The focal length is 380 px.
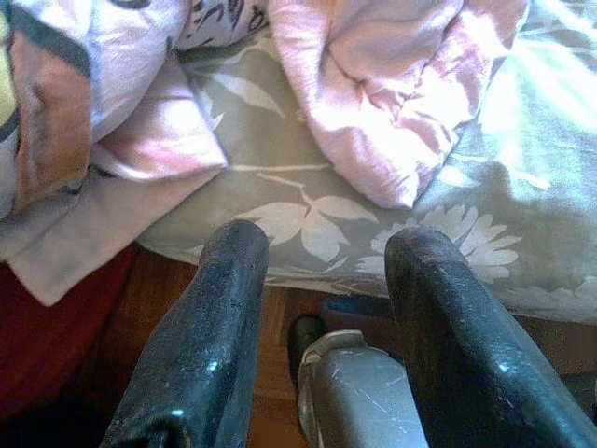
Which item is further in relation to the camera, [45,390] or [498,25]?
[45,390]

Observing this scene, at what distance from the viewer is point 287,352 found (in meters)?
0.632

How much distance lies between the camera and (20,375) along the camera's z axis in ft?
1.543

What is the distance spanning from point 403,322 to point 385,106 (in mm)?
139

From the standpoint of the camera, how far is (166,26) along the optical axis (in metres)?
0.174

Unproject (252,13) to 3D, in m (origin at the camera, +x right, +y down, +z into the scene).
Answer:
(-0.024, -0.116, 0.202)

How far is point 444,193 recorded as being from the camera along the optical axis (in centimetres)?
22.7

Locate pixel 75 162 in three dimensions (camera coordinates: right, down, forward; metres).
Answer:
(-0.108, -0.031, 0.181)

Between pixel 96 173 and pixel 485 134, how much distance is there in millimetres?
224

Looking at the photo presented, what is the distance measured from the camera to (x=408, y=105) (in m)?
0.198

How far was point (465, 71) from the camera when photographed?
204 millimetres

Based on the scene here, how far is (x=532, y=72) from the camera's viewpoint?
0.727ft

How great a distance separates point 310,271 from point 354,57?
0.147 m

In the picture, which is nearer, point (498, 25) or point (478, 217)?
point (498, 25)

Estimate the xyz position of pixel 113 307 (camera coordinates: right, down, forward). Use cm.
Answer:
(-30.7, 13.6, 62.4)

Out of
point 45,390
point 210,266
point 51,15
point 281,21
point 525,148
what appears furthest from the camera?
point 45,390

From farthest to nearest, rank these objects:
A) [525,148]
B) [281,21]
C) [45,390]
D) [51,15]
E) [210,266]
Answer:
[45,390], [525,148], [281,21], [51,15], [210,266]

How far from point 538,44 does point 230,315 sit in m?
0.258

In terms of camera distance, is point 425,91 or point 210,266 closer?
point 210,266

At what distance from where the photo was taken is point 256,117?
21.7 centimetres

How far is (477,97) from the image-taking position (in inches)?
8.23

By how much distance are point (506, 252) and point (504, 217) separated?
29mm
